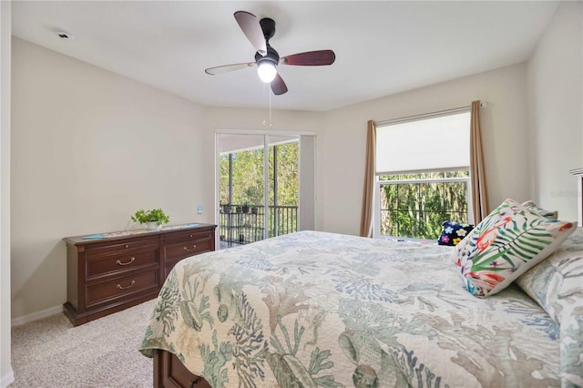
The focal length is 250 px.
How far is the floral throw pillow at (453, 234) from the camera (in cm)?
259.2
